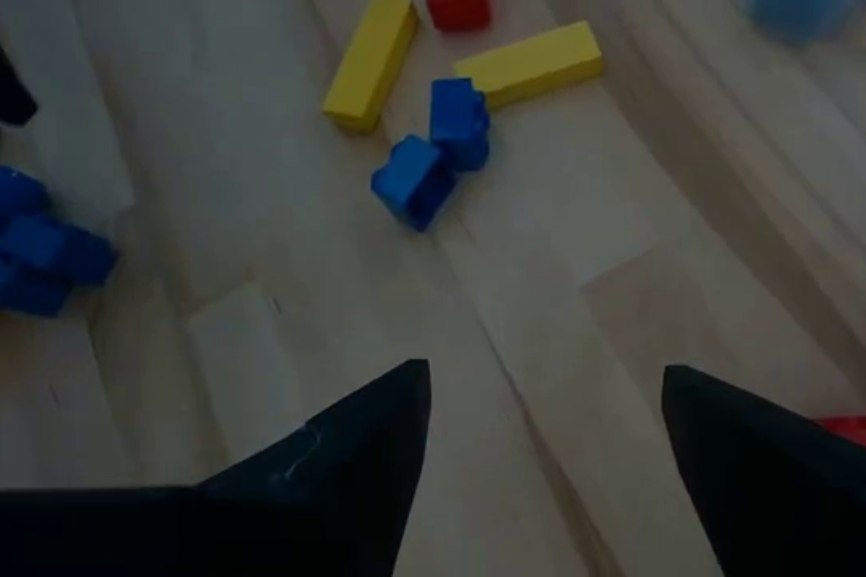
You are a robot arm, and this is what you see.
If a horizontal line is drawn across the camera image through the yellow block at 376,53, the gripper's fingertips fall below it.
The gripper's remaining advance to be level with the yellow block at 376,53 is 20.2 centimetres.
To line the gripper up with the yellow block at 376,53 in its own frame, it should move 7.8 centimetres to the left and 7.6 centimetres up.
